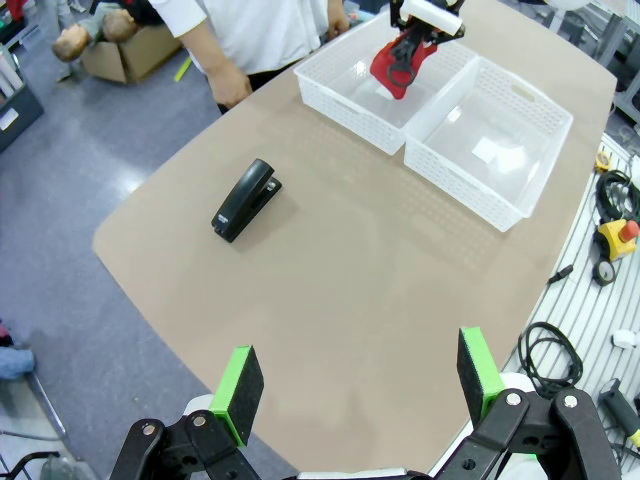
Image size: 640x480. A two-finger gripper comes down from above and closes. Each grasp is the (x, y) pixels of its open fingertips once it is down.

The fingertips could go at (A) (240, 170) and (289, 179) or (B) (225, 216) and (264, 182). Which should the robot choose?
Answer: A

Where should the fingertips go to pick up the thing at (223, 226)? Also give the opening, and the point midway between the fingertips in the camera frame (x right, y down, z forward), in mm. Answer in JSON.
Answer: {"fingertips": [[226, 186], [265, 212]], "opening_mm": 75, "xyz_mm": [-107, -65, 502]}

